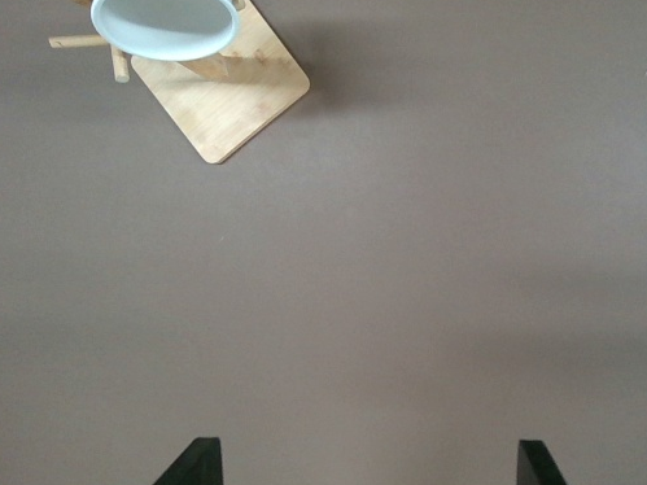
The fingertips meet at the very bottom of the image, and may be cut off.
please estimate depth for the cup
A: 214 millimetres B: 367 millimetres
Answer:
B
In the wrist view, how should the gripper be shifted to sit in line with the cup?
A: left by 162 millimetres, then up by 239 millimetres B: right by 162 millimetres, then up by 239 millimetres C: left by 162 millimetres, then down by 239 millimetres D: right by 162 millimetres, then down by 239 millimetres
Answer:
A
